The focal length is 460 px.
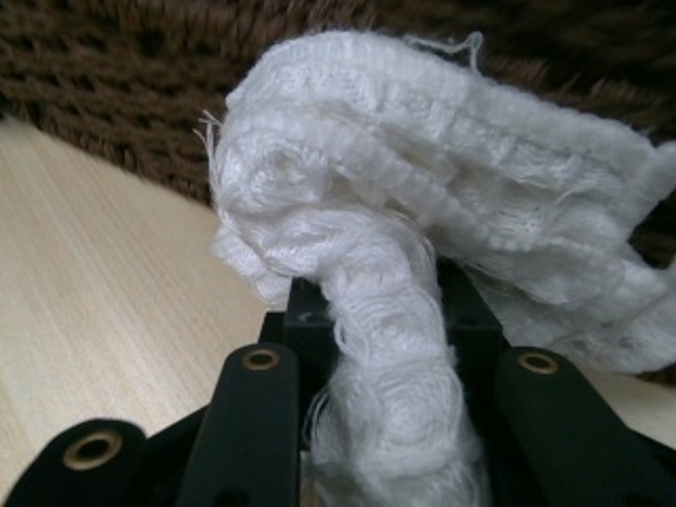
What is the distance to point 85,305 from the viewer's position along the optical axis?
139 millimetres

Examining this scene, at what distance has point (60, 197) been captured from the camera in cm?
16.1

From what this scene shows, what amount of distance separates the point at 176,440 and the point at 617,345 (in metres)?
0.080

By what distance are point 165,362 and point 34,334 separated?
43mm

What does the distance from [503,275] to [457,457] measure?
3.6cm

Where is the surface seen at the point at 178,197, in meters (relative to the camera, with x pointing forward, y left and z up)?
(0.159, 0.056, 0.020)

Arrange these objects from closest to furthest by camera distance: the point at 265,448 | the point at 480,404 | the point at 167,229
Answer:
the point at 265,448, the point at 480,404, the point at 167,229

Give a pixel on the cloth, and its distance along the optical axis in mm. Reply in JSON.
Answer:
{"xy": [408, 159], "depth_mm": 77}

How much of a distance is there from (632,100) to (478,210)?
0.028 metres

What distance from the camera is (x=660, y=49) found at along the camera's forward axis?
2.56 inches

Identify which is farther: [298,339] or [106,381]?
[106,381]

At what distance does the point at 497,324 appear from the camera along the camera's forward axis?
77mm

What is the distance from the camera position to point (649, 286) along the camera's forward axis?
7.8 centimetres

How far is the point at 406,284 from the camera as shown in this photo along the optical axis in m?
0.078

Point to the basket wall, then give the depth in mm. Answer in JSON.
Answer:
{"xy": [91, 127], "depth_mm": 150}

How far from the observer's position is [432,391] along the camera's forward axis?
0.224 feet

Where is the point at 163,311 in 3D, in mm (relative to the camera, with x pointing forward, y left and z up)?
(137, 53, -18)

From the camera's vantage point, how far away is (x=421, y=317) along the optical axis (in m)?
0.074

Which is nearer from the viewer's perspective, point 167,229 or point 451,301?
point 451,301
